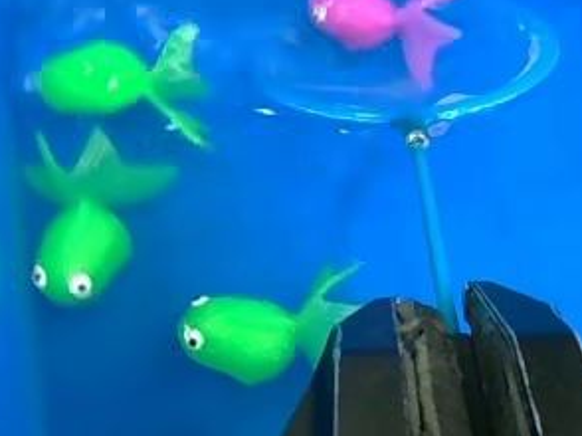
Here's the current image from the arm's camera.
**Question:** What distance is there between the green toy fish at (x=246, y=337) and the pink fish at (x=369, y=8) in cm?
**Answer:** 9.3 cm

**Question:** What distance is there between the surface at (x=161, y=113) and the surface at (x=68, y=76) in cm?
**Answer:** 2.3 cm

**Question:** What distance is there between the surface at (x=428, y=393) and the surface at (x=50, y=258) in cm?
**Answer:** 11.4 cm

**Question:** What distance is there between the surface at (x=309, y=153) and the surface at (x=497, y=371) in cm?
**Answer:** 12.8 cm

